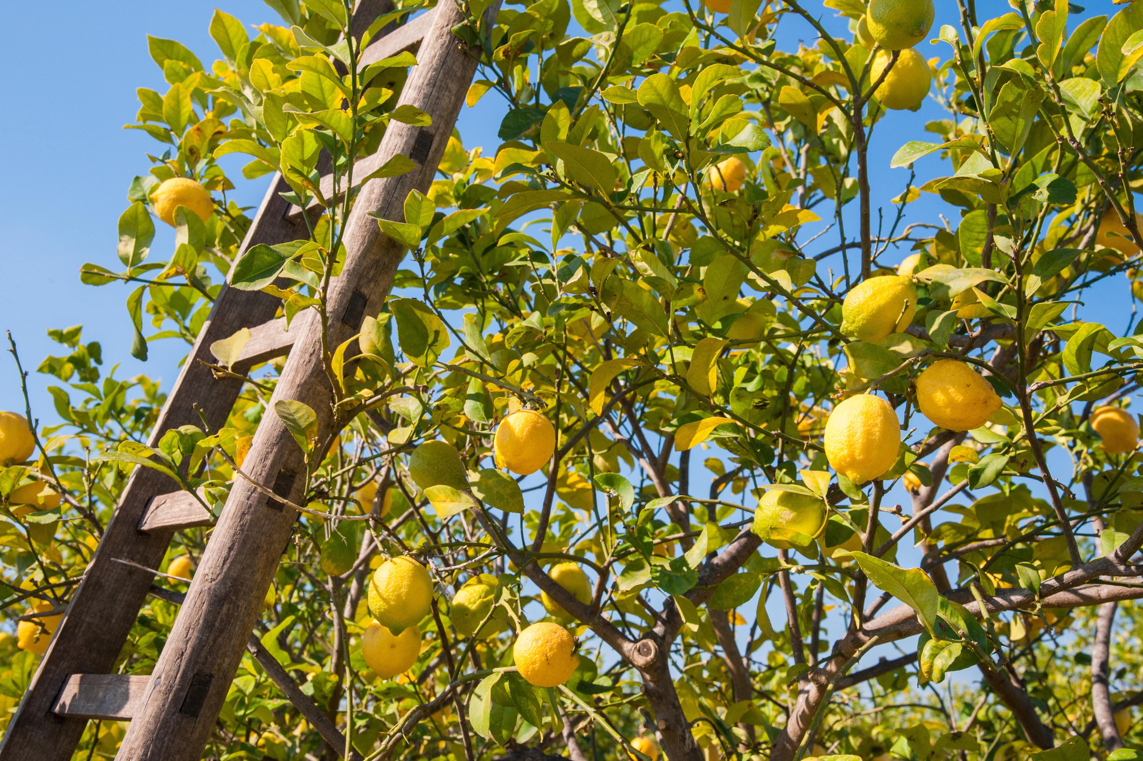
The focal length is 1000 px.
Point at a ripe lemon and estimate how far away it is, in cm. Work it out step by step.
Position in the image: (956, 396)
Edge pixels: (917, 378), (994, 413)
Apparent span = sqrt((994 - 917)**2 + (413 - 378)**2) = 85 px
Actual span ~ 8.1 cm
Depth = focal length * actual span / apparent span = 1000 * 8.1 / 85 = 95.3 cm
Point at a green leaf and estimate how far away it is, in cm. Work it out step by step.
Position in the image: (903, 586)
Edge pixels: (852, 552), (936, 611)
Apparent span = sqrt((936 - 852)**2 + (611 - 552)**2) = 103 px
Actual span ~ 8.4 cm
Depth = focal length * actual span / apparent span = 1000 * 8.4 / 103 = 81.6 cm
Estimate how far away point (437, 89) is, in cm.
119.4
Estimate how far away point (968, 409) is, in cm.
93.9
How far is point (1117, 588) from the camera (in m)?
1.005
